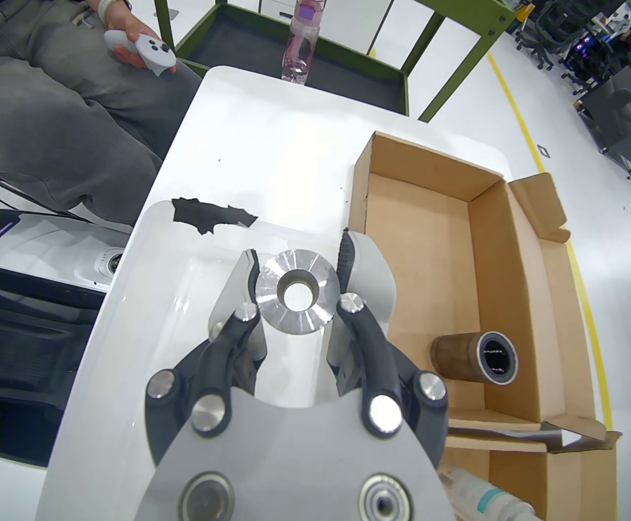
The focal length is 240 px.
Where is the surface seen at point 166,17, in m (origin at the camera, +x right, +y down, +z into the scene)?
(-0.303, -0.502, 0.463)

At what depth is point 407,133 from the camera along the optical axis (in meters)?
0.424

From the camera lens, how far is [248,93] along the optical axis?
1.252 feet

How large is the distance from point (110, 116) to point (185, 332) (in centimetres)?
41.0

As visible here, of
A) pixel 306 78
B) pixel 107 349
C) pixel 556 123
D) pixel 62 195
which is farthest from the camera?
pixel 556 123

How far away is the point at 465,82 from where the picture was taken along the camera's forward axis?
5.948ft

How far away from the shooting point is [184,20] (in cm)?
132.5

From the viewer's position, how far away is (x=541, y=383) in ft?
0.760

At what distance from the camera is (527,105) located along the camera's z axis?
1.986m

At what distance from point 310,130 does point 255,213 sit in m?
0.180

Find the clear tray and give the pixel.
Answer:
[167,295]

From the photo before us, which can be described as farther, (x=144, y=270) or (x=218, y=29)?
(x=218, y=29)

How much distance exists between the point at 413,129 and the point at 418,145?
0.488 feet

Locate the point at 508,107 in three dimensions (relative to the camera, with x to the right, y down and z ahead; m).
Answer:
(1.696, -1.218, 1.850)

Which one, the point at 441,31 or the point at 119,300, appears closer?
the point at 119,300

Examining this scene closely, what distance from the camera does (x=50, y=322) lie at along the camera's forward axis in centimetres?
47.8

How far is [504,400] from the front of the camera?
256 millimetres

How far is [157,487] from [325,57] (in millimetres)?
1007
